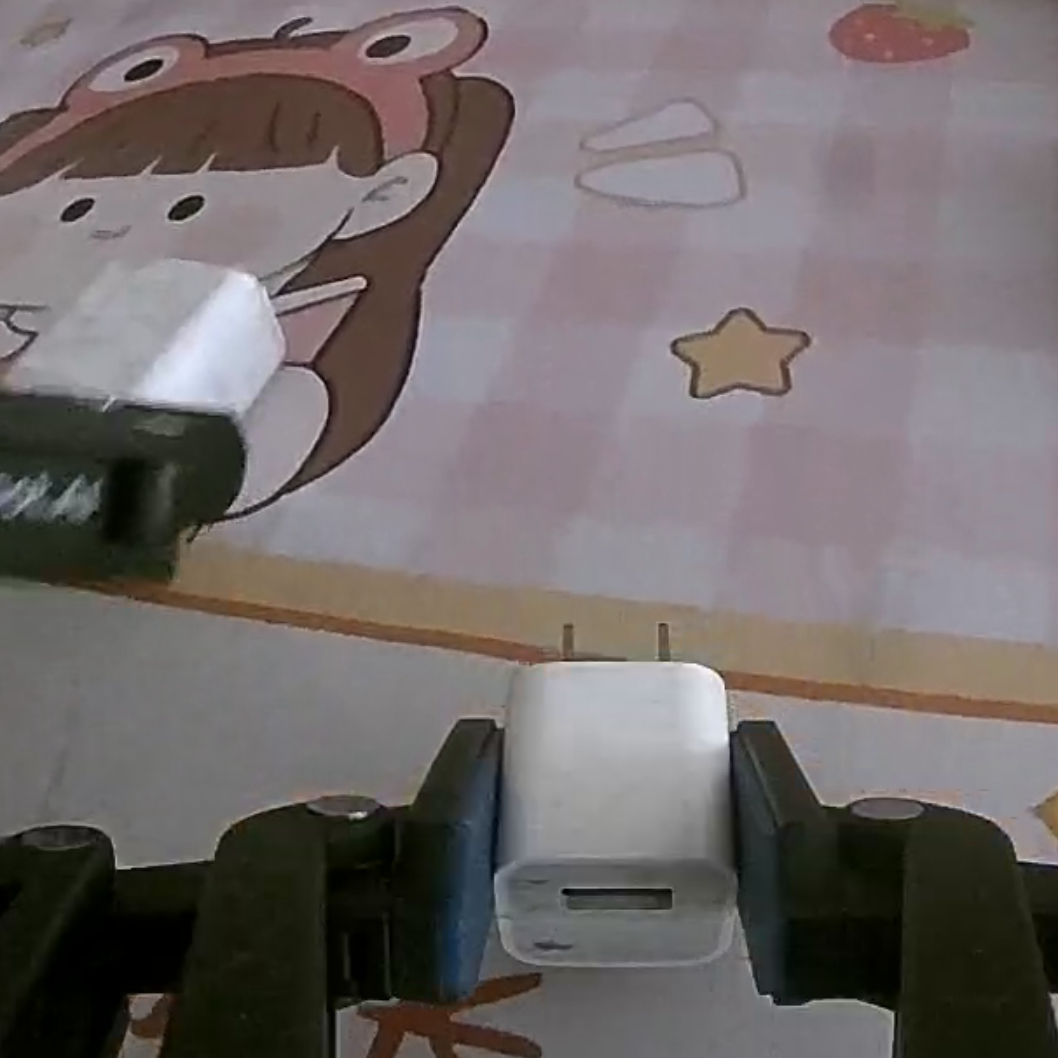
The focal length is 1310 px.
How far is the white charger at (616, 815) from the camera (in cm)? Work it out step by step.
True span: about 3.2 cm
Edges: (616, 660), (616, 966)
Span in the image = 966 - 660 = 306 px
Depth = focal length * true span / span in the image = 1310 * 3.2 / 306 = 13.7 cm
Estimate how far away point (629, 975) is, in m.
0.162
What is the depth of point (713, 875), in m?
0.119
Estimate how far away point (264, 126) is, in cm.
34.8
